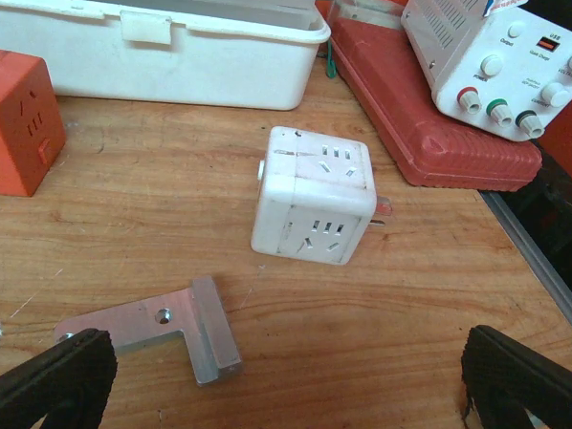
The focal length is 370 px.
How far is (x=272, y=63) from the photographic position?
0.938 ft

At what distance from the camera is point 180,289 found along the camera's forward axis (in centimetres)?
19.2

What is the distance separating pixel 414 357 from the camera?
0.627 feet

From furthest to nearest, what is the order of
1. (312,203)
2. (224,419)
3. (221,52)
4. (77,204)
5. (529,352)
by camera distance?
(221,52) > (77,204) > (312,203) > (224,419) > (529,352)

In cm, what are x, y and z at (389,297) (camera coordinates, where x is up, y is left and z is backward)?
(-4.8, -6.0, -21.5)

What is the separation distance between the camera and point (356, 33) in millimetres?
377

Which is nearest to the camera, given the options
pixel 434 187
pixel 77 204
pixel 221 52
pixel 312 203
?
pixel 312 203

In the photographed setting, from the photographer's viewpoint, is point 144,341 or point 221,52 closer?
point 144,341

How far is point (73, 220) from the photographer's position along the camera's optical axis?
207 millimetres

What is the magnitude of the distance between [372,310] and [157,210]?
0.455 ft

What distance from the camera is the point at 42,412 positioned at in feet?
0.23

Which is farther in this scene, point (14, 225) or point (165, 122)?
point (165, 122)

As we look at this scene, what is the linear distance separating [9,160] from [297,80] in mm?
206

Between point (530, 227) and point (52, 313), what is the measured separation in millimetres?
349

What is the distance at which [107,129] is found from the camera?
0.27m

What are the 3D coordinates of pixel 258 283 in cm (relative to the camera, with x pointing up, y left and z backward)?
(-3.8, 1.5, -20.3)

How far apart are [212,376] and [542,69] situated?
0.916 ft

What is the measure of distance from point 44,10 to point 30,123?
3.25 inches

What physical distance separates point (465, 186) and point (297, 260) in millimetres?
165

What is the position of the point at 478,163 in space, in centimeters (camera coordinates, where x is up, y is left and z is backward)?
(3.8, -14.6, -28.0)

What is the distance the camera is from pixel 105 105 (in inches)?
11.18

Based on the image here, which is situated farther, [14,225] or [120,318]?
[14,225]

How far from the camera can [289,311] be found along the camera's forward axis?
0.20 metres
